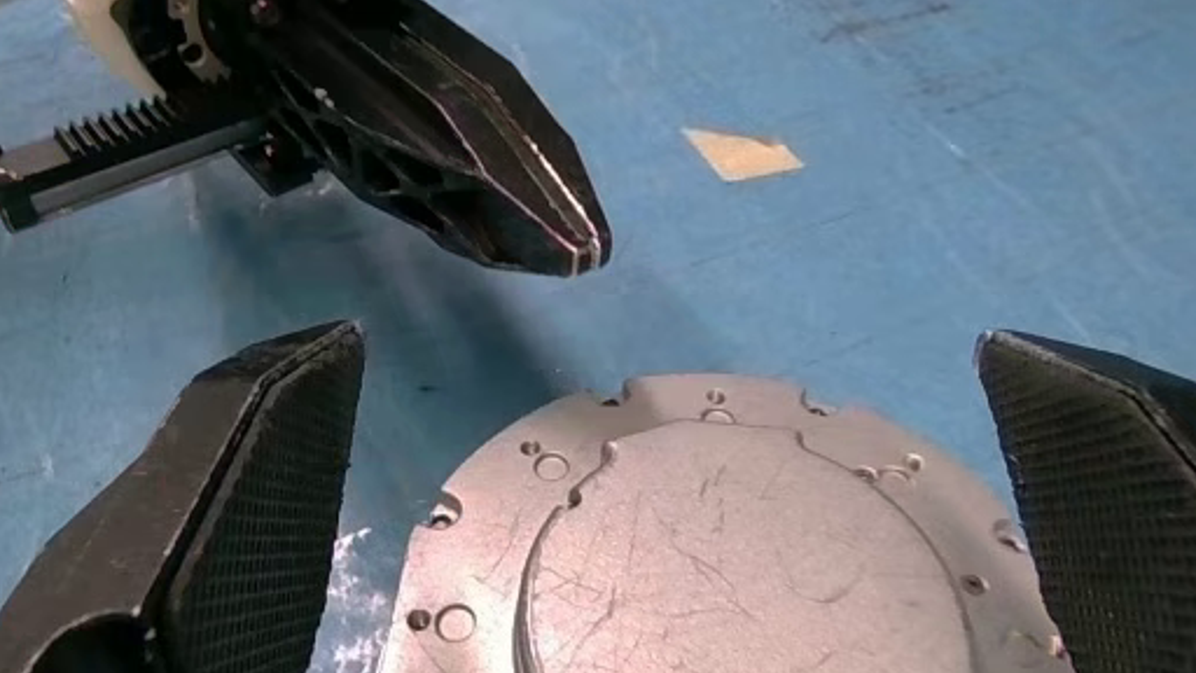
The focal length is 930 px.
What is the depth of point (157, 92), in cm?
17.8
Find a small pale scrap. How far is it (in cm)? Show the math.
Pixel: (743, 153)
Edge pixels: (699, 154), (802, 164)
Size in the image = sqrt((802 - 699)^2 + (164 - 154)^2) = 103 px
Physical size: about 3.0 cm
Distance from the camera = focal length * physical size / size in the image = 930 * 3.0 / 103 = 27.1 cm
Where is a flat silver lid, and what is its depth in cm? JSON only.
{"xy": [753, 597], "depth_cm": 10.6}
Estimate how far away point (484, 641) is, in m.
0.111
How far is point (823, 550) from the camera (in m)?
0.110
